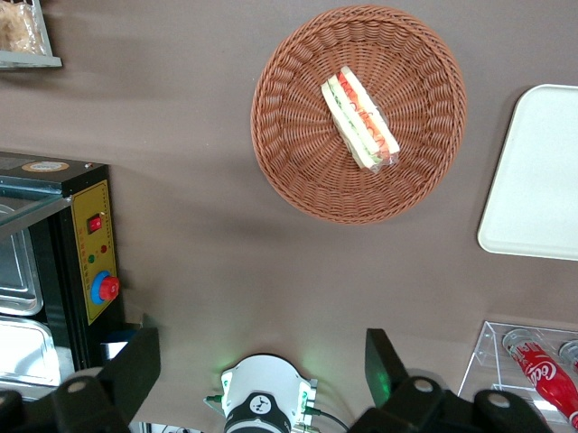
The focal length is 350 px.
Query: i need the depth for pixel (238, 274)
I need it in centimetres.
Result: 65.4cm
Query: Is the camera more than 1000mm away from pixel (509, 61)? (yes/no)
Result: no
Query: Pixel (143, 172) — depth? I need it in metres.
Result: 0.593m
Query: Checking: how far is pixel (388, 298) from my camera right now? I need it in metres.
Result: 0.646m
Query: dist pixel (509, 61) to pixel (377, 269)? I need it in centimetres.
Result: 37.2cm
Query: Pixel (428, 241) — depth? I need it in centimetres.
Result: 59.8cm
